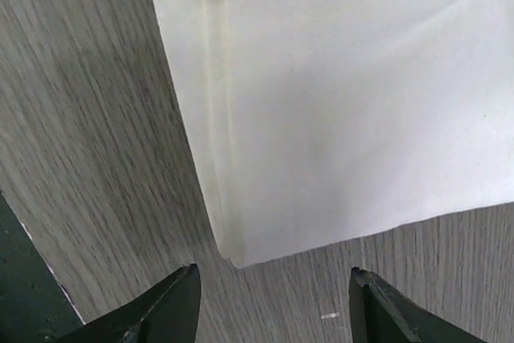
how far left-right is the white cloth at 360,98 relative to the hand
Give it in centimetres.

2.7 cm right

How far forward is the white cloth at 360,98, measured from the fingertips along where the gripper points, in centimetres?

4.4 cm

